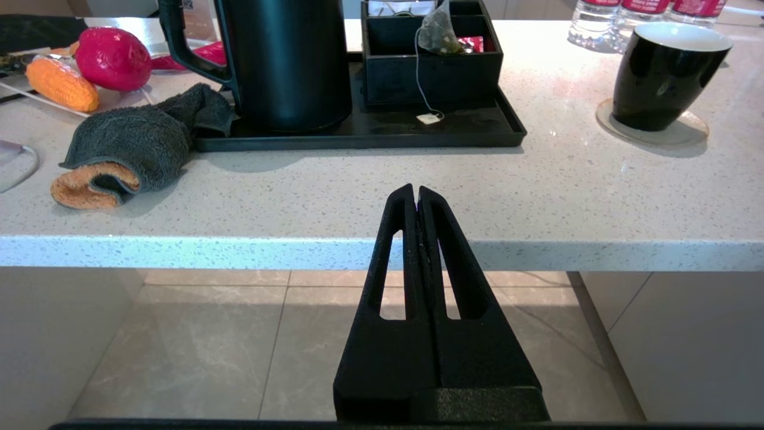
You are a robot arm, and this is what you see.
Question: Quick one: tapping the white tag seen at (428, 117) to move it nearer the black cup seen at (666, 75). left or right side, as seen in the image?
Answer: left

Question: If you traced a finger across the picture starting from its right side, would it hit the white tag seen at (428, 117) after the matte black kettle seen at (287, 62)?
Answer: no

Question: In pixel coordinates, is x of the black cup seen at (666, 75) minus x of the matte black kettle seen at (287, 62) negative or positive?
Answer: positive

